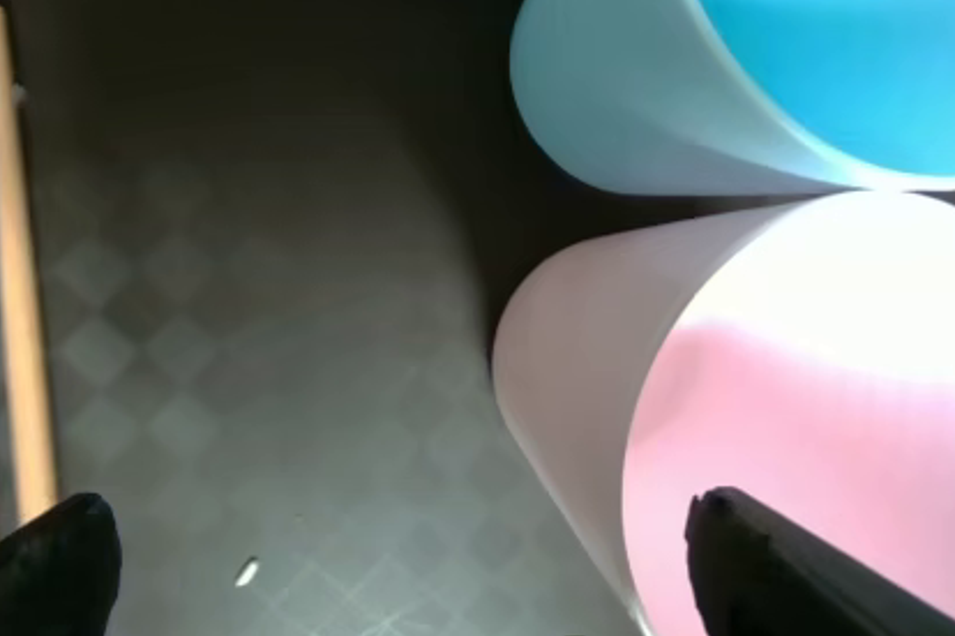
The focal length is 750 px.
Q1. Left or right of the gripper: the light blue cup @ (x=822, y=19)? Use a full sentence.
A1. Aligning the TCP with the light blue cup @ (x=822, y=19) requires a shift to the right.

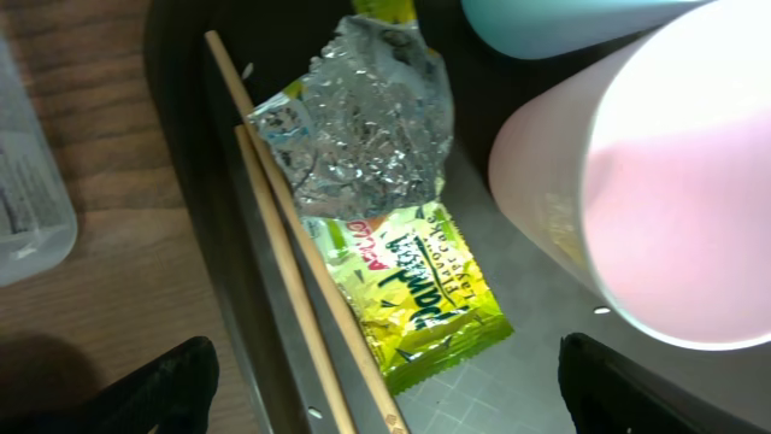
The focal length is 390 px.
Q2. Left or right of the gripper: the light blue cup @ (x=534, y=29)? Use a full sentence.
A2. Aligning the TCP with the light blue cup @ (x=534, y=29) requires a shift to the right.

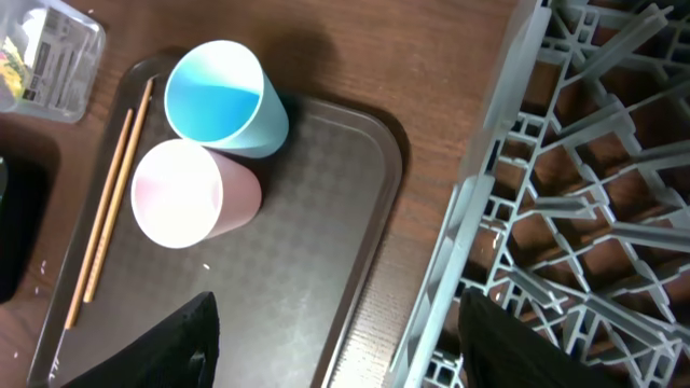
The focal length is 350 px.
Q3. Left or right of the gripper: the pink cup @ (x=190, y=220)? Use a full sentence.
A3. Aligning the TCP with the pink cup @ (x=190, y=220) requires a shift to the left.

